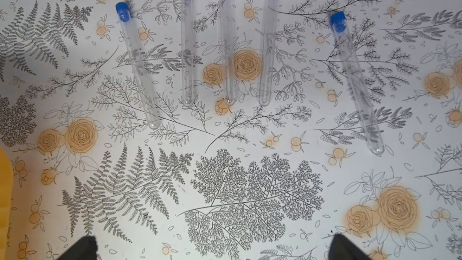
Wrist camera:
Q1. gripper cam: up or down to line up with the blue tube cap @ (122,8)?
A1. up

Q2. gripper cam: up or down to line up with the test tube @ (338,20)?
A2. up

Q3. lateral delta fingertips to the test tube @ (338,20)
Answer in millimetres.
A3. 152 mm right

